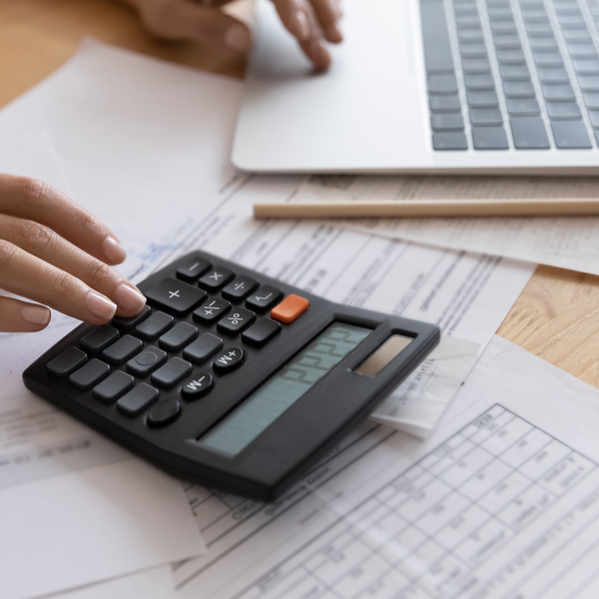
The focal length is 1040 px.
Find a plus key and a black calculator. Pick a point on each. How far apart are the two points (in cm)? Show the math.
Plus key: at (174, 296), depth ≈ 41.1 cm
Black calculator: at (231, 373), depth ≈ 38.0 cm
Gap in the image plane ≈ 3.5 cm
Depth gap = 41.1 − 38.0 = 3.1 cm
Total distance = √(gap in the image plane² + depth gap²) = √(3.5² + 3.1²) = 4.7 cm
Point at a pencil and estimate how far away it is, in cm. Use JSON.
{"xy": [454, 209], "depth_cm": 45.8}
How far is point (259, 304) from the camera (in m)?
0.40
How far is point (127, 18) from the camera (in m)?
0.65
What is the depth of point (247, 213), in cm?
48.1
